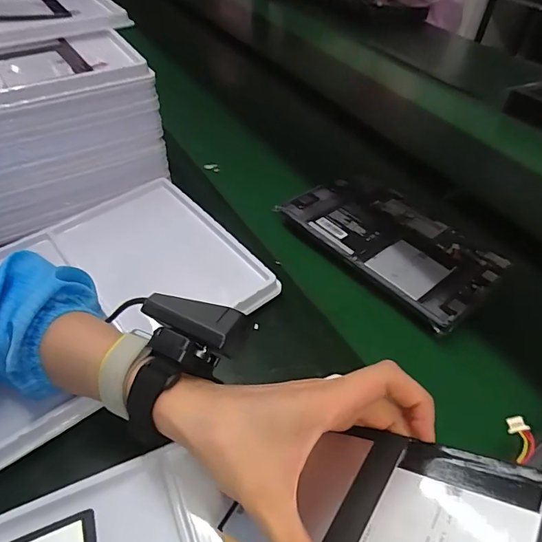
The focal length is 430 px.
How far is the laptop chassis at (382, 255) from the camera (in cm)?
53.6
